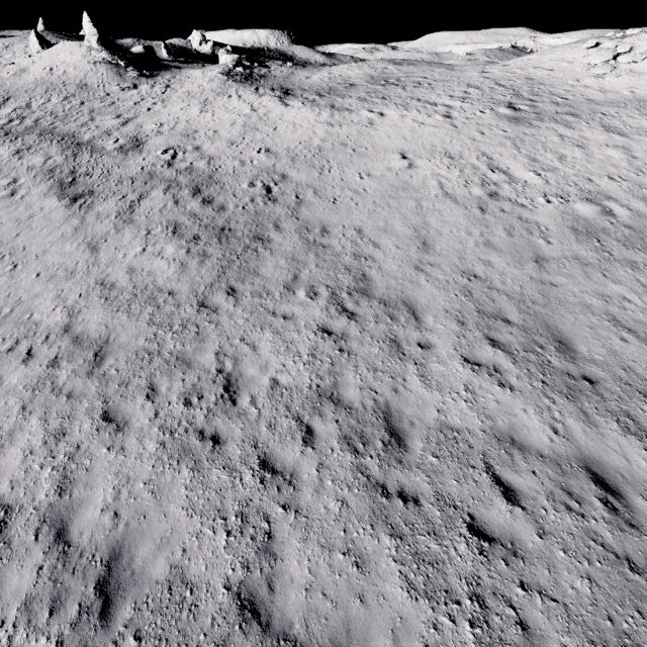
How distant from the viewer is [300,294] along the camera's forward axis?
10.7 meters

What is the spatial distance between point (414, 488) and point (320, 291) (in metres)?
6.46

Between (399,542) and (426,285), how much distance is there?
773cm

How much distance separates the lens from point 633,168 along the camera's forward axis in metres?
16.2

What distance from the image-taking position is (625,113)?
2023 cm

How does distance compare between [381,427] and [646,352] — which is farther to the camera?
[646,352]

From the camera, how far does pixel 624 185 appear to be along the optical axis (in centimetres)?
1523

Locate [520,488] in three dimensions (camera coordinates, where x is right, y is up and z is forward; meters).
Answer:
(3.84, -3.23, 6.32)

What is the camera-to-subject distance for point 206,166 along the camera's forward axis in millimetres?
18125

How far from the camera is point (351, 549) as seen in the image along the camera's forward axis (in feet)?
18.5

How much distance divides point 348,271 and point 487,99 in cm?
2275

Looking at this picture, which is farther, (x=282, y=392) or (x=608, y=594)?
(x=282, y=392)

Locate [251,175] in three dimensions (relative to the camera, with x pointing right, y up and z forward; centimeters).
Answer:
(-384, 787, 1719)

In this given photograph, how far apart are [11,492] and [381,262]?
37.8 feet

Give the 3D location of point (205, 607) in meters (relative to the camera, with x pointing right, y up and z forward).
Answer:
(-1.86, -4.47, 5.10)

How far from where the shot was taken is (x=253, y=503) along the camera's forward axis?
6184mm

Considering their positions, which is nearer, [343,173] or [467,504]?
[467,504]

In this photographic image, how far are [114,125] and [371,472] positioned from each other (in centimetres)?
2946

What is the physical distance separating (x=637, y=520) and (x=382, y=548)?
15.4 ft

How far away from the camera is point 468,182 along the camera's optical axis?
16375 mm

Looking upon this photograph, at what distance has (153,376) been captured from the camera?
27.9 feet

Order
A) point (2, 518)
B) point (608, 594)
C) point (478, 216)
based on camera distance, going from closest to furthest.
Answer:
1. point (608, 594)
2. point (2, 518)
3. point (478, 216)

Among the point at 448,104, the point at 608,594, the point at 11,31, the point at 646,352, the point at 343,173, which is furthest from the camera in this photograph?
the point at 11,31
